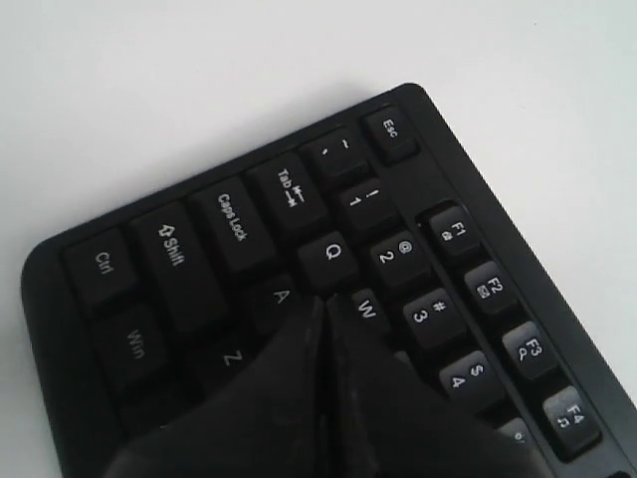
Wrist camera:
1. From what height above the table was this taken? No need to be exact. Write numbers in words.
Six inches.
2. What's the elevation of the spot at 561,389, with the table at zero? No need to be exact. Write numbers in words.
One inch.
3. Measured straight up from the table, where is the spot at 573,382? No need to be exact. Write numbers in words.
One inch.
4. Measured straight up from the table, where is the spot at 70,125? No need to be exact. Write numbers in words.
Zero inches.
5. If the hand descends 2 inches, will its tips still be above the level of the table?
No.
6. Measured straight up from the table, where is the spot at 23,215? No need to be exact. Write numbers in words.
Zero inches.
